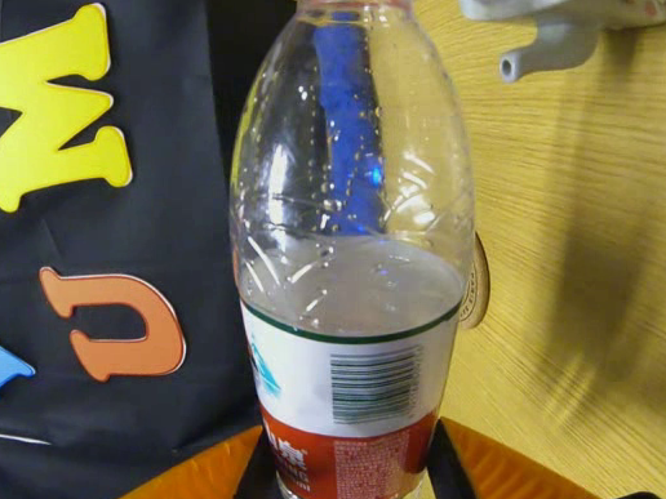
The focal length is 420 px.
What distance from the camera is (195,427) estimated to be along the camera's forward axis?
77.4cm

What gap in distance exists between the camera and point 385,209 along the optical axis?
3.24 inches

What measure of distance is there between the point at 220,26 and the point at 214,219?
34.2cm

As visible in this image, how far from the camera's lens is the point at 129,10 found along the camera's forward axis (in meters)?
0.471

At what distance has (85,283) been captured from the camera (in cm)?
62.2

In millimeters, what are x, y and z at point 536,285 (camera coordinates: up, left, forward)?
(-23, -116, 214)

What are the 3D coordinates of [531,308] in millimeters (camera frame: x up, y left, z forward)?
(-40, -117, 221)

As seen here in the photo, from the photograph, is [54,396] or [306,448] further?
[54,396]

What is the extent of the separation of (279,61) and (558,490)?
138 millimetres

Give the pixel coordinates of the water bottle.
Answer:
(353, 225)

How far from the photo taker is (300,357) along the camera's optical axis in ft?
0.297

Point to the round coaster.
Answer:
[478, 283]

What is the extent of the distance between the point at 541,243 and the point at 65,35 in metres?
0.699

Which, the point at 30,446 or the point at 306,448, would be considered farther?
the point at 30,446

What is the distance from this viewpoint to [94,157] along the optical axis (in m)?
0.544

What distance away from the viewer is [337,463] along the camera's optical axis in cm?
10.2

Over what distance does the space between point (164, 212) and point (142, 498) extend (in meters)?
0.581

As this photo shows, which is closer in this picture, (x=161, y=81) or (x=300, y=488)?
(x=300, y=488)

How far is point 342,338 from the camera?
0.282 feet
